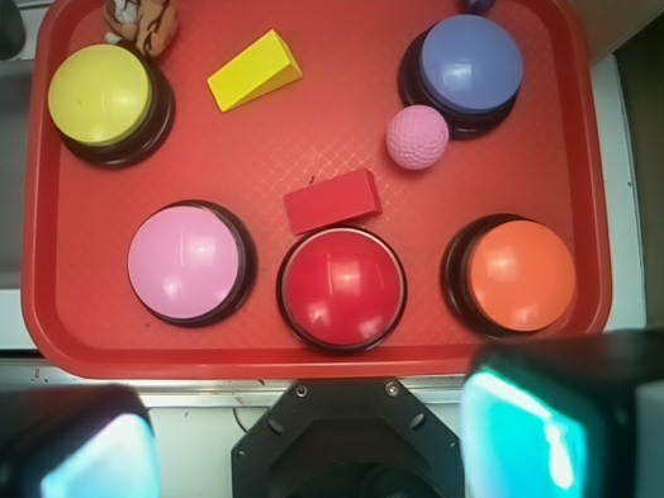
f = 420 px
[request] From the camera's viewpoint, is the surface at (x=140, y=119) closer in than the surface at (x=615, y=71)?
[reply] yes
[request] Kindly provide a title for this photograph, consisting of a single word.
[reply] Buttons
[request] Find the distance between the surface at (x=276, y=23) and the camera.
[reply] 0.313 m
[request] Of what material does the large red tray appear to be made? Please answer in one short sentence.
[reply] The tray appears to be made of plastic.
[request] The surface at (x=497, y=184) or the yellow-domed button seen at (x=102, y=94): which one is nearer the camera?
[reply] the yellow-domed button seen at (x=102, y=94)
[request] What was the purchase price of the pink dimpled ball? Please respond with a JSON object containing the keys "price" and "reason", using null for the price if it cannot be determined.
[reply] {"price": null, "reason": "The purchase price of the ball cannot be determined from the photograph."}
